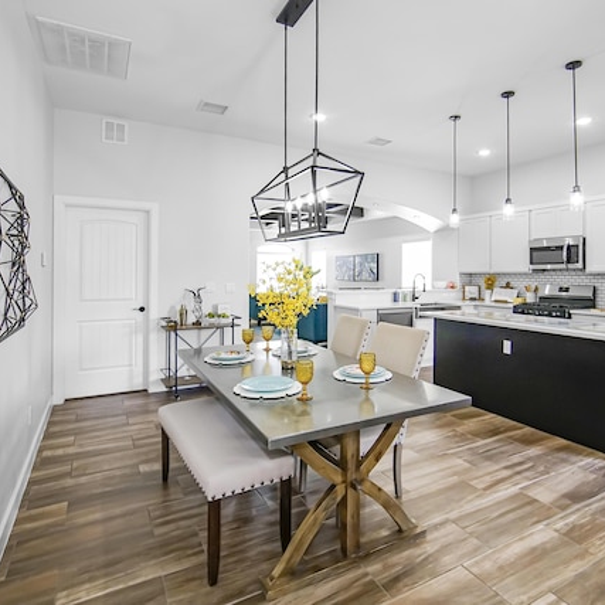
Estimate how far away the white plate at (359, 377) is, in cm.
239.5
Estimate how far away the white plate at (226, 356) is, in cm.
291.4
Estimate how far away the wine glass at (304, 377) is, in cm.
212.1
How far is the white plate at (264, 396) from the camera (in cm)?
208.0
